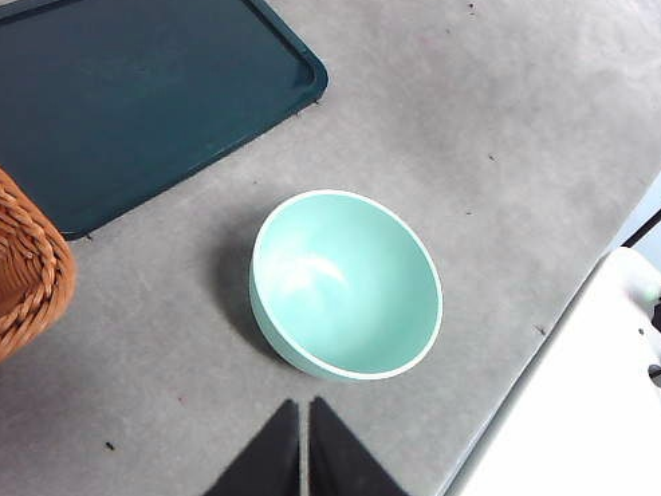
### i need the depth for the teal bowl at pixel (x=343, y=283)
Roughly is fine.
About 16 inches.

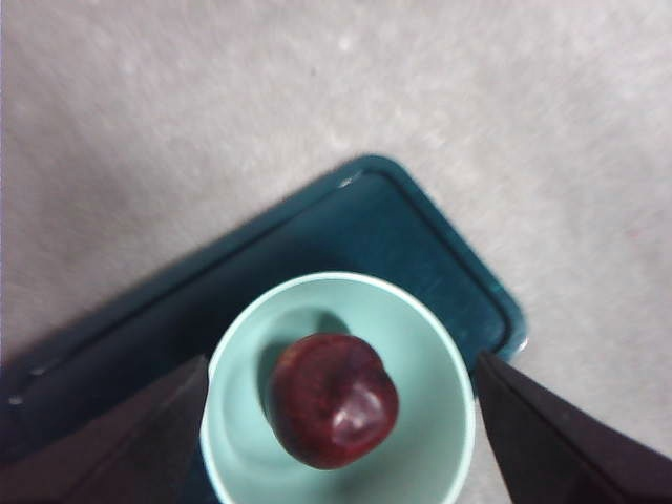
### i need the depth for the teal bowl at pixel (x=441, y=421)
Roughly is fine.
About 9 inches.

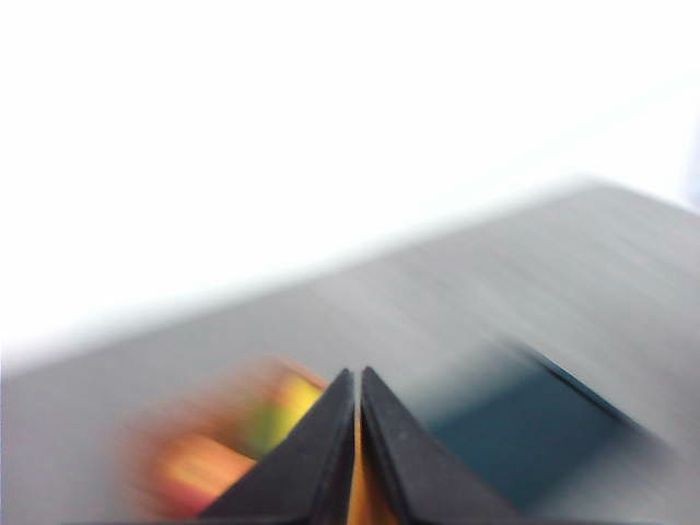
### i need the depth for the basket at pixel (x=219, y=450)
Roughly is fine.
About 18 inches.

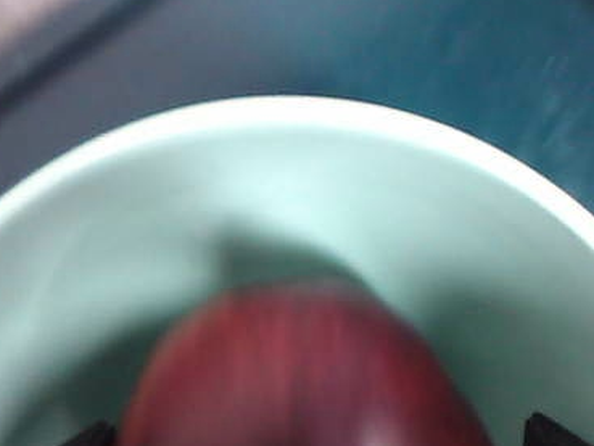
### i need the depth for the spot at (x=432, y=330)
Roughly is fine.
About 6 inches.

